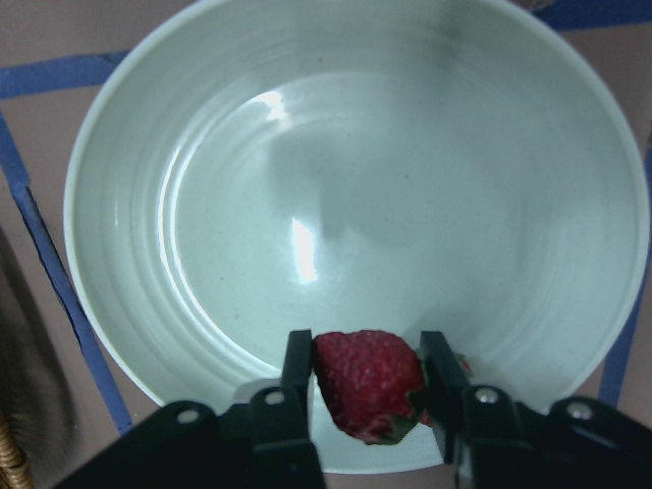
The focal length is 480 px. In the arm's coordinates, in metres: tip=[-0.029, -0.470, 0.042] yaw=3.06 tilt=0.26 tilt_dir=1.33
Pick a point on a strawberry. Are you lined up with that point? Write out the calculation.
Strawberry: pixel (370, 376)
Where the gripper would land: (368, 358)
Error right in the image ≈ 0.001 m
Error up in the image ≈ 0.014 m, ignoring height (the point only appears below the landing spot because of the viewpoint)
Image right, in the arm's axes = (cos(yaw), sin(yaw)) = (cos(3.06), sin(3.06)) = (-0.997, 0.082)
Image up, in the arm's axes = (-sin(yaw), cos(yaw)) = (-0.082, -0.997)
Move = error right × image right + error up × image up = 0.001 × (-0.997, 0.082) + 0.014 × (-0.082, -0.997) = (-0.002, -0.014) m
Goal = tip + move = (-0.029, -0.470) + (-0.002, -0.014) = (-0.031, -0.484) m
Distance to move = √((-0.002)² + (-0.014)²) = 0.014 m
Lined up (within 0.02 m)? 0.014 < 0.02, so yes
